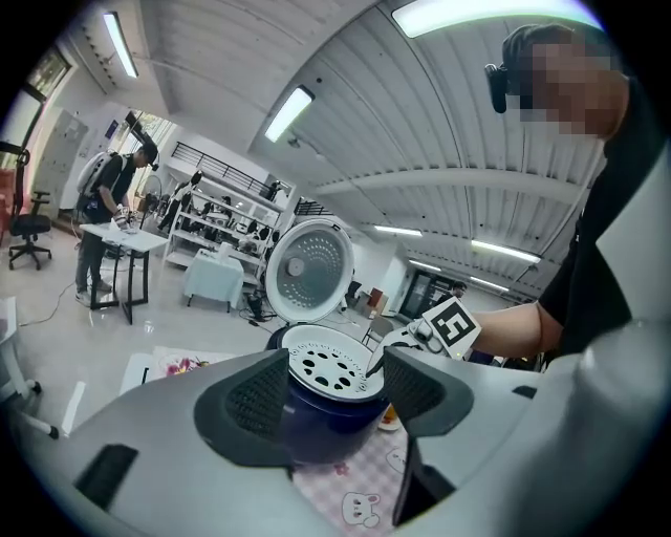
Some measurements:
point (345, 178) camera depth: 2.80m
point (263, 174) camera range: 3.71m
point (426, 385) distance to camera: 0.05m
point (385, 143) z distance from camera: 1.70m
